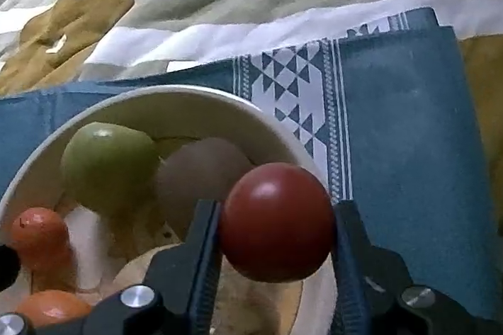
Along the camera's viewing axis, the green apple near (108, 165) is 20 centimeters out.
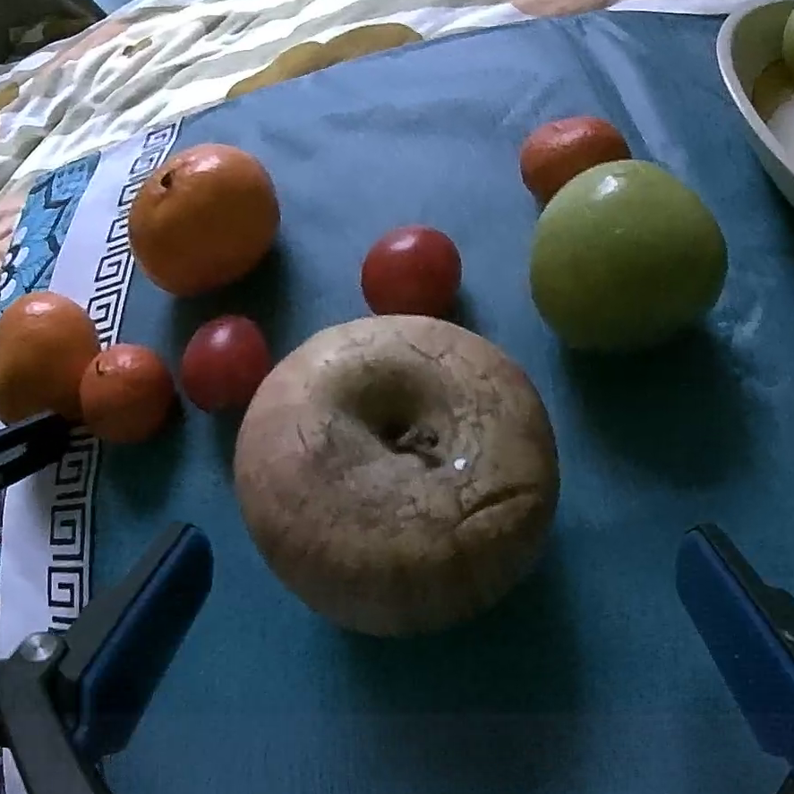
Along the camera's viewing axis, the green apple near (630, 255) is 12 centimeters out.
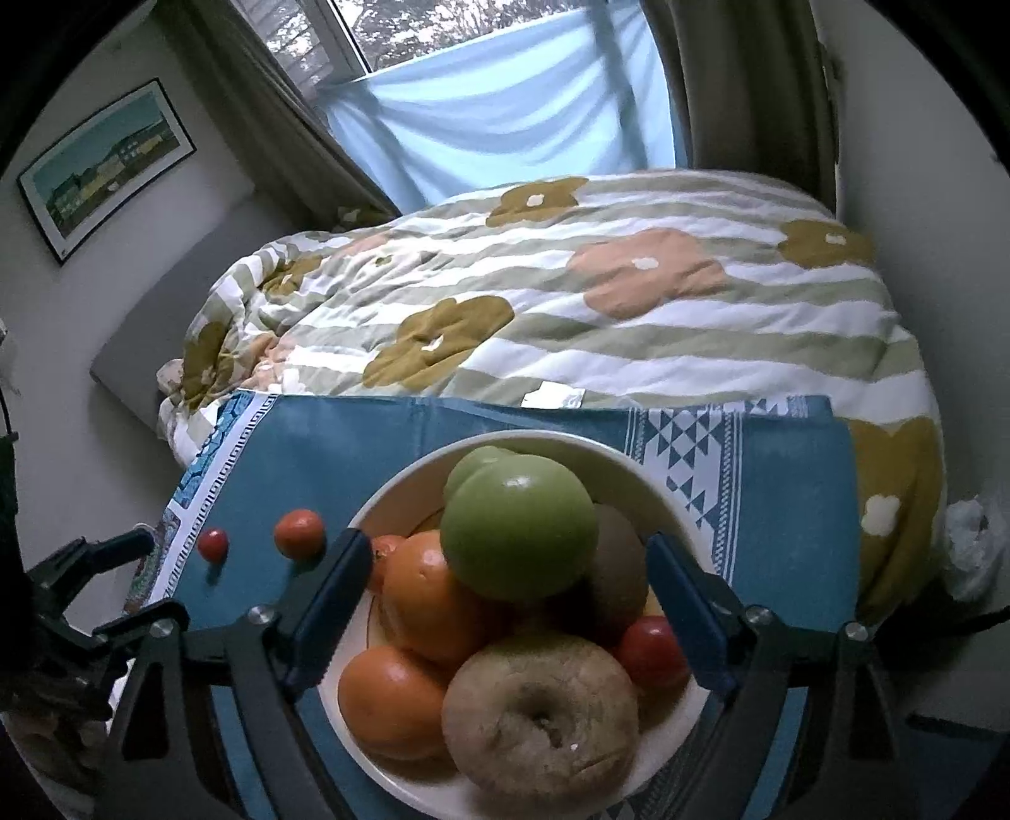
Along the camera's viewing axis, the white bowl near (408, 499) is 22 centimeters out.
